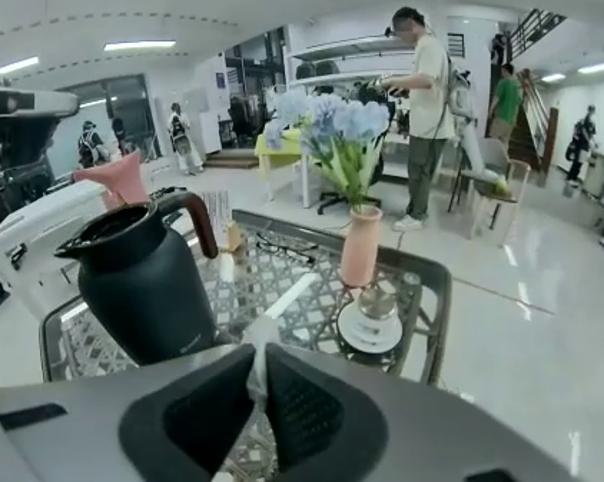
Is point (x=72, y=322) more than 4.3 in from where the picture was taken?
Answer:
yes
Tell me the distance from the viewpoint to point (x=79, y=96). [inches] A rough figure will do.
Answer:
99 in
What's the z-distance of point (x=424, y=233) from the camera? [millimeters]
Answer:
1773 mm
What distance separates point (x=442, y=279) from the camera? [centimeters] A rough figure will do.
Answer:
39 cm
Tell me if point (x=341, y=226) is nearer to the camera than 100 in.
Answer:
yes
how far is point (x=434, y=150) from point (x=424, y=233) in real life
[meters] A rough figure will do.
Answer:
0.67 m
